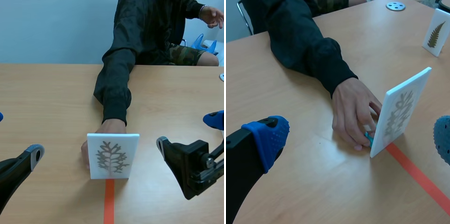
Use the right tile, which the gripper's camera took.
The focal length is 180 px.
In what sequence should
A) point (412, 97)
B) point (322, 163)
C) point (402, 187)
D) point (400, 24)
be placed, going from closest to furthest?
point (412, 97), point (402, 187), point (322, 163), point (400, 24)

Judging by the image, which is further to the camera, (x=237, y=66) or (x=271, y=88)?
(x=237, y=66)

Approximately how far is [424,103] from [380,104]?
12.4 cm

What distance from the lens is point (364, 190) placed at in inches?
11.10

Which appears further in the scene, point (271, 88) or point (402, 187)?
point (271, 88)

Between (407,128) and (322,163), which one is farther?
(407,128)

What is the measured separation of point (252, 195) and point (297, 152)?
92 millimetres

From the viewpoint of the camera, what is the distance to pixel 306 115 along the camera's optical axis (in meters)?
0.376

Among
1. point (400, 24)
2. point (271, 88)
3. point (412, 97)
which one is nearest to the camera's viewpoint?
point (412, 97)

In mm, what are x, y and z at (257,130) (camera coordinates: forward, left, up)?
(85, 37, -8)

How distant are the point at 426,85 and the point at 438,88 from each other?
0.094ft

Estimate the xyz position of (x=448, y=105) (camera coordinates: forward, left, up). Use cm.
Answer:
(38.7, -24.1, 1.4)

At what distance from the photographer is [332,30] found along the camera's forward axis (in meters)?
0.575

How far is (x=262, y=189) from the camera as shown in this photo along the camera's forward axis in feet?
0.944

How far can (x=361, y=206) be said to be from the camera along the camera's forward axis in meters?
0.267

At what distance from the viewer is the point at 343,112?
328 millimetres

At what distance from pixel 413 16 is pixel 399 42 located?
0.191 m

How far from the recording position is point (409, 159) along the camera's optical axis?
312 millimetres

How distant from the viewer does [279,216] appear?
26.3 cm

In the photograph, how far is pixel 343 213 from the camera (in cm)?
26.2

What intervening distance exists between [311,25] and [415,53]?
29.2 cm

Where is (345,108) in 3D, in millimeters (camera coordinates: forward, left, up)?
(324, -13, 5)

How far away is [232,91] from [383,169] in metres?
0.362
